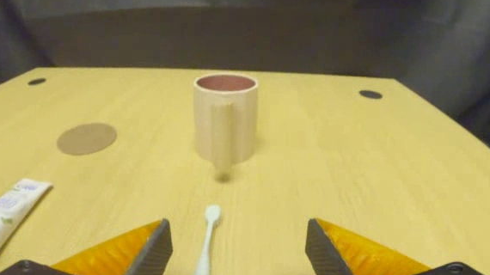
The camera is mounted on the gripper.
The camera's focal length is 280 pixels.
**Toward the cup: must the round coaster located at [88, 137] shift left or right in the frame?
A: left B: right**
B: right

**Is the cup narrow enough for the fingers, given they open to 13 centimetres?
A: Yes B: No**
A: Yes

